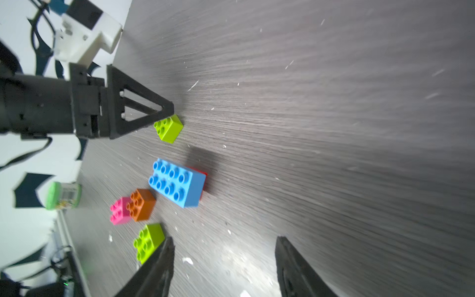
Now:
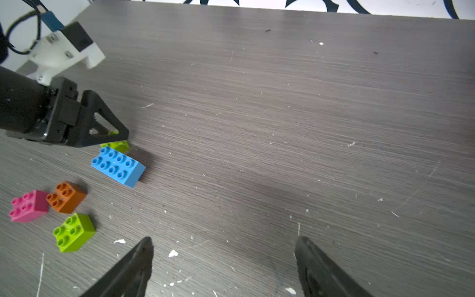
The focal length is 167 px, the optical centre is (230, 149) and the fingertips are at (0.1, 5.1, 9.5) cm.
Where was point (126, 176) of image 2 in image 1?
[183, 196]
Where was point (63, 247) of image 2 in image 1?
[141, 260]
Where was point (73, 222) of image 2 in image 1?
[144, 235]
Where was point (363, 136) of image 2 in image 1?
out of view
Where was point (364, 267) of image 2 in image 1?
out of view
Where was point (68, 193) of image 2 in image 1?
[139, 202]
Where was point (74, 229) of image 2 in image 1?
[145, 244]
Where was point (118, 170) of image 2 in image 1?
[174, 189]
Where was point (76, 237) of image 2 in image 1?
[149, 252]
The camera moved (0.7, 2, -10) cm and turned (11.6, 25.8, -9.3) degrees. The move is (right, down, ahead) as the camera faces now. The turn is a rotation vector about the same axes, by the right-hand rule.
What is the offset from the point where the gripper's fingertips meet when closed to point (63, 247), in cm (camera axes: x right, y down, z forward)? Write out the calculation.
In image 1: (141, 260)
Lens distortion: small
With the camera's turn undone = (141, 260) rotated by (-11.6, -25.8, 9.3) degrees = (-97, 377)
Shift in x = -97 - 63 = -160 px
Pixels from centre = -97 - 230 = -327 px
Depth = (focal length × move right - pixels from centre × move ahead) / shift = (167 × 0.7 - (-327) × (-10)) / (-160) = (116.9 - 3270) / (-160) = -3153.1 / (-160) = 19.7 cm
Right of the camera ≈ -19.8 cm
Down from the camera ≈ 10.8 cm
From the fingertips = (right, down, depth) - fingertips = (-19.8, 10.8, 19.7) - (0.1, 5.1, 9.5) = (-19.9, 5.7, 10.2) cm
Between the fingers? no
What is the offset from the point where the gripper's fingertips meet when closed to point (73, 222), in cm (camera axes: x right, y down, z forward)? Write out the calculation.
In image 1: (144, 235)
Lens distortion: small
With the camera's turn undone = (144, 235) rotated by (-11.6, -25.8, 9.3) degrees = (-62, 317)
Shift in x = -62 - 73 = -135 px
Pixels from centre = -62 - 230 = -292 px
Depth = (focal length × move right - pixels from centre × move ahead) / shift = (167 × 0.7 - (-292) × (-10)) / (-135) = (116.9 - 2920) / (-135) = -2803.1 / (-135) = 20.8 cm
Right of the camera ≈ -19.7 cm
Down from the camera ≈ 8.4 cm
From the fingertips = (right, down, depth) - fingertips = (-19.7, 8.4, 20.8) - (0.1, 5.1, 9.5) = (-19.8, 3.3, 11.3) cm
Between the fingers? no
